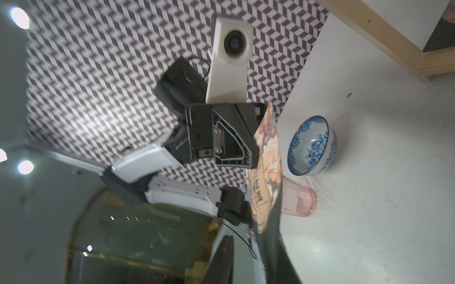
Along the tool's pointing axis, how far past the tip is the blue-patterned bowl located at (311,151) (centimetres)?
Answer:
24.4
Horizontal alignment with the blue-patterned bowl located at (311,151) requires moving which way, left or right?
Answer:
right
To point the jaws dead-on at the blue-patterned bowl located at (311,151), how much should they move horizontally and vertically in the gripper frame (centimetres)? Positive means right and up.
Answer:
15.6, -7.1
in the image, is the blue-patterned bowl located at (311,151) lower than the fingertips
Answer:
no
